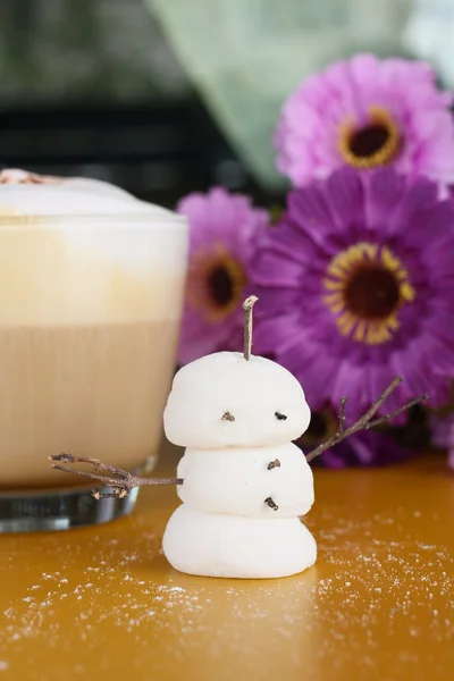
* **the stacked marshmallow near [240, 470] major axis length (inches):** 2.0
* **object length the marshmallow head (inches):** 1.3
* **Euclidean the marshmallow head near [235, 403]–the white marshmallow near [236, 545] (inches):** 1.3
* **the white marshmallow near [236, 545] real-world length (inches):** 1.4
* **the stacked marshmallow near [240, 470] width (inches):** 1.2
* **distance from camera to the white marshmallow near [236, 545] (inches):** 15.0
